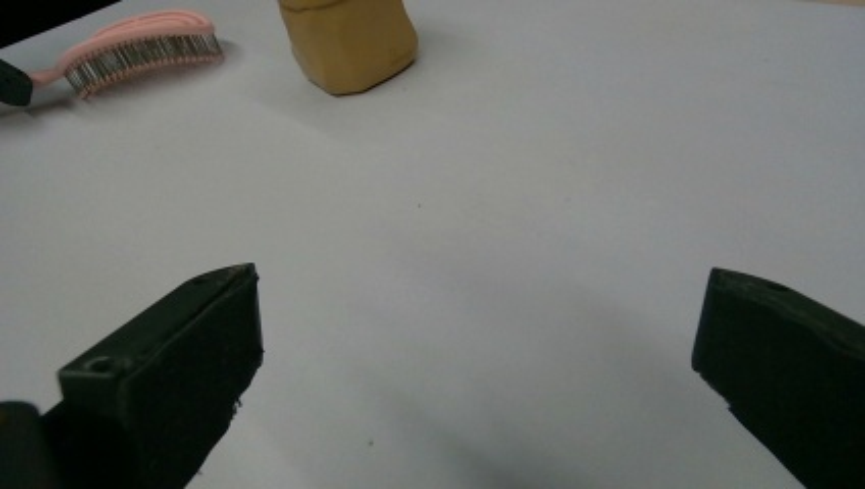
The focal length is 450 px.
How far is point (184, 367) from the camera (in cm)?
6.5
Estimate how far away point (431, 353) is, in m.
0.164
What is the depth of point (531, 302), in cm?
17.1
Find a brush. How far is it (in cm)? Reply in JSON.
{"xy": [143, 47], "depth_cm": 35.9}
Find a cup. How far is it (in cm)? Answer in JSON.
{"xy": [351, 35], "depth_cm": 26.8}
